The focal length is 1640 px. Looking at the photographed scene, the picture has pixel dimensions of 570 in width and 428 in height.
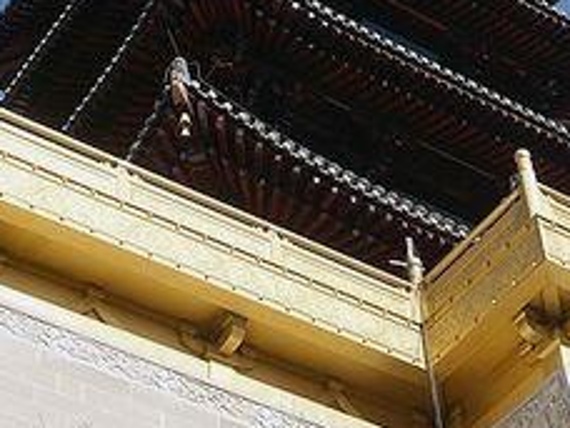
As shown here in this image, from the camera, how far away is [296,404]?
13.6 m

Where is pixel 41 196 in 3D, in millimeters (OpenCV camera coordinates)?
(-1905, -139, 12865)

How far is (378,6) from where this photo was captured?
2681 cm

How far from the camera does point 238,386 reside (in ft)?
43.9

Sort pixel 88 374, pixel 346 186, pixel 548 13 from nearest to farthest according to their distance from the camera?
pixel 88 374 → pixel 346 186 → pixel 548 13

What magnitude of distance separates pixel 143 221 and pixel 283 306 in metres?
1.35

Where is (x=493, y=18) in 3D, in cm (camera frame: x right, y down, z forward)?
(348, -325, 2709)

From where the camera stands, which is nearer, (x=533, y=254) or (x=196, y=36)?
(x=533, y=254)

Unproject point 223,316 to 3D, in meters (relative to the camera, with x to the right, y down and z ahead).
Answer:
(-0.50, 0.84, 13.45)

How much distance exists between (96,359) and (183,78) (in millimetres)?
7180

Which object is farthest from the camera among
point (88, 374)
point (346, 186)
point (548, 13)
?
point (548, 13)

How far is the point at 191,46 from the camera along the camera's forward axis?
75.0 feet

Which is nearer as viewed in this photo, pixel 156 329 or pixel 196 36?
pixel 156 329

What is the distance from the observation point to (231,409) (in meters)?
13.1

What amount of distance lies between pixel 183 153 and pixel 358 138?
4040 millimetres

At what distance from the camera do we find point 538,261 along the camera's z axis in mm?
13375

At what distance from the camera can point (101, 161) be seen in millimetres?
14049

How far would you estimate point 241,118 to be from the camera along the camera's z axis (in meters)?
19.7

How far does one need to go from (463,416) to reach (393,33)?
13485 mm

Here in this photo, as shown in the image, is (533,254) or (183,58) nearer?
(533,254)

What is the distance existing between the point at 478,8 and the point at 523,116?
4080 mm

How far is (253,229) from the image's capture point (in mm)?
14299

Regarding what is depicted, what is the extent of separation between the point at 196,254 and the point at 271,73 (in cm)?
957
